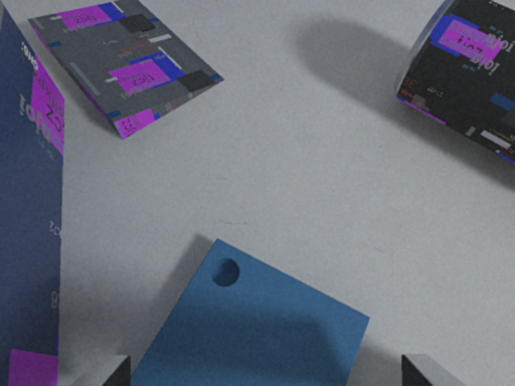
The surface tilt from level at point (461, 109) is 89°.
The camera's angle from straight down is 28°.
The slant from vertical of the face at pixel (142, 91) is 78°.
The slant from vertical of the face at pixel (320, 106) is 90°.
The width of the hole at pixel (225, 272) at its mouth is 1.4 centimeters.
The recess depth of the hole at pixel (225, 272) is 0.9 centimeters.
